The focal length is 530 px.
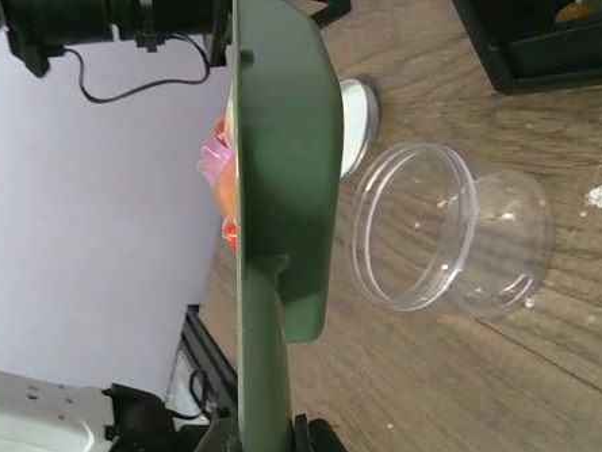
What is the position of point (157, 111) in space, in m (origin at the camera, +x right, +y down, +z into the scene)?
(-0.187, -0.148, 0.682)

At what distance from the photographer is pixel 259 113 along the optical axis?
111mm

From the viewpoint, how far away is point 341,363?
0.392 m

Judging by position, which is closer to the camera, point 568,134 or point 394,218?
point 568,134

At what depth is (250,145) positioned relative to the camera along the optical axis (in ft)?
0.366

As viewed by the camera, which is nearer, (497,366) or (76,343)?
(497,366)

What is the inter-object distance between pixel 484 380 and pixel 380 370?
87 mm

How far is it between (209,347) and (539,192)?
1.575ft

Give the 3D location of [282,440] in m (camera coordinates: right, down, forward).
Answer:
(-0.003, 0.034, 0.081)

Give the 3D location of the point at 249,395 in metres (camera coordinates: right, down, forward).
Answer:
(-0.009, 0.029, 0.087)

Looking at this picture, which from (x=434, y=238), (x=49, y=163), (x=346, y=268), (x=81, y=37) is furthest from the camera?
(x=49, y=163)

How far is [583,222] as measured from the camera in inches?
9.68

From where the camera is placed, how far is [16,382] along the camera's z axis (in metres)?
0.389

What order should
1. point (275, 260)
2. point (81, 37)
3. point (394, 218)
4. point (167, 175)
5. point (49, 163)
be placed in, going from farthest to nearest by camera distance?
point (167, 175), point (49, 163), point (394, 218), point (81, 37), point (275, 260)

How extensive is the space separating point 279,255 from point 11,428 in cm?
34.8

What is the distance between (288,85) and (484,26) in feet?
0.550

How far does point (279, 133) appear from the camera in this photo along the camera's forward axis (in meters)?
0.112

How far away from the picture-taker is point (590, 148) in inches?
9.87

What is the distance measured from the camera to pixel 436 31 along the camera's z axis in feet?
1.199

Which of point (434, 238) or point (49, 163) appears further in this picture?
point (49, 163)

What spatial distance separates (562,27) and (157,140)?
552 millimetres

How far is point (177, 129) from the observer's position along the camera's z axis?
2.289 ft
